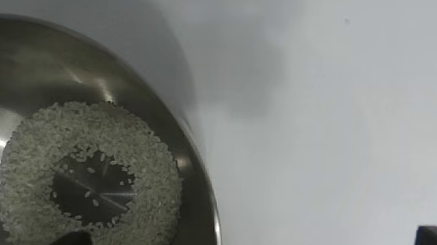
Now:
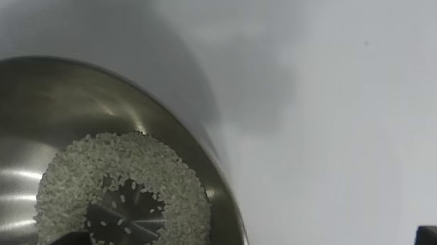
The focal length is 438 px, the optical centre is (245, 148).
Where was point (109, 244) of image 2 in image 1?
[75, 216]
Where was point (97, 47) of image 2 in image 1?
[67, 11]
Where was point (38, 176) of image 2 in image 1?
[2, 143]
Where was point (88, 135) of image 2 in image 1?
[56, 104]
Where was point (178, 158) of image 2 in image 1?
[150, 131]
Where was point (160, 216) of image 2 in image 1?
[130, 189]
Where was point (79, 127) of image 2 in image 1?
[46, 94]
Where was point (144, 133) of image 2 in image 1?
[115, 103]
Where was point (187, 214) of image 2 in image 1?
[157, 188]
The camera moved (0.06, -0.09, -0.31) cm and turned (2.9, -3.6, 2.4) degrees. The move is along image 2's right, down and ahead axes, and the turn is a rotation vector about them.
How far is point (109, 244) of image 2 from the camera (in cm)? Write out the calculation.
In image 1: (75, 216)
Lens distortion: small
Without the rotation = (75, 216) rotated by (-2.9, 3.6, -2.4) degrees = (108, 244)
Disparity in x = 108 - 109 = -1 px, too small to triangulate
Depth by eye ~ 29.3 cm
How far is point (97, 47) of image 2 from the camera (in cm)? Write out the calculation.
In image 1: (67, 11)
Lens distortion: small
Without the rotation = (67, 11) rotated by (-2.9, 3.6, -2.4) degrees = (96, 45)
Disparity in y = 45 - 47 = -2 px, too small to triangulate
Depth by eye ~ 30.6 cm
